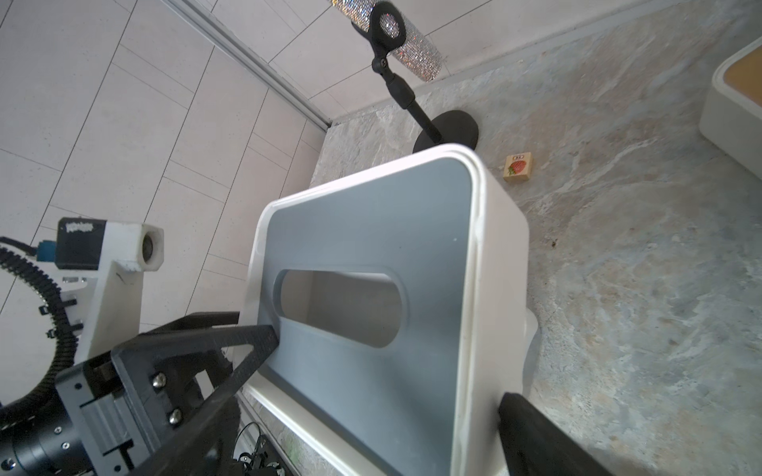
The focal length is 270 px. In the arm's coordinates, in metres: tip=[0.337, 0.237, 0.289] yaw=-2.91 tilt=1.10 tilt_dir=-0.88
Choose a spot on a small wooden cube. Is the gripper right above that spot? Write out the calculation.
Small wooden cube: pixel (517, 171)
Going straight down, the gripper lands at: (401, 403)
Offset right in the picture ≈ 0.037 m
Offset up in the picture ≈ 0.250 m
Picture right, in the arm's axes = (cos(yaw), sin(yaw)) = (cos(-2.91), sin(-2.91)) = (-0.973, -0.230)
Picture up, in the arm's axes = (-sin(yaw), cos(yaw)) = (0.230, -0.973)
Move = offset right × picture right + offset up × picture up = 0.037 × (-0.973, -0.230) + 0.250 × (0.230, -0.973) = (0.021, -0.252) m
Goal = tip + move = (0.337, 0.237) + (0.021, -0.252) = (0.358, -0.015) m
Distance to move = √(0.021² + (-0.252)²) = 0.253 m
Lined up (within 0.02 m)? 0.253 ≥ 0.02, so no
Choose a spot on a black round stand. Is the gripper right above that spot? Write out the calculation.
Black round stand: pixel (456, 124)
Going straight down, the gripper lands at: (401, 403)
Offset right in the picture ≈ -0.025 m, ignoring height (the point only appears right of the landing spot because of the viewpoint)
Offset up in the picture ≈ 0.376 m
Picture right, in the arm's axes = (cos(yaw), sin(yaw)) = (cos(-2.91), sin(-2.91)) = (-0.973, -0.230)
Picture up, in the arm's axes = (-sin(yaw), cos(yaw)) = (0.230, -0.973)
Move = offset right × picture right + offset up × picture up = -0.025 × (-0.973, -0.230) + 0.376 × (0.230, -0.973) = (0.111, -0.360) m
Goal = tip + move = (0.337, 0.237) + (0.111, -0.360) = (0.448, -0.123) m
Distance to move = √(0.111² + (-0.360)²) = 0.377 m
Lined up (within 0.02 m)? 0.377 ≥ 0.02, so no
